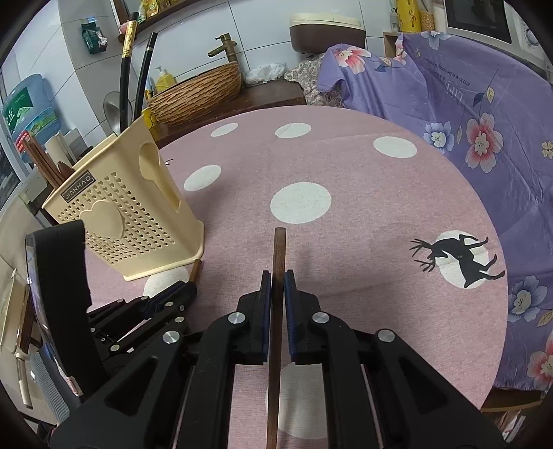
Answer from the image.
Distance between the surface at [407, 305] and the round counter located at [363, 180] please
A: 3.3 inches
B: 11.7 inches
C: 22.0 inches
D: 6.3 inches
D
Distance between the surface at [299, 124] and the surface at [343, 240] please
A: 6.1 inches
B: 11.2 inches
B
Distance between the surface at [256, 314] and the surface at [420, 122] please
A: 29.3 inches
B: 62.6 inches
A
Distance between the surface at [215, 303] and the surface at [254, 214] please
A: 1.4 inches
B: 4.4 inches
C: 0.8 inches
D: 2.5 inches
B
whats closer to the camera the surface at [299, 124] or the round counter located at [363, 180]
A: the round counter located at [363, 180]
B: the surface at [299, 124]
A
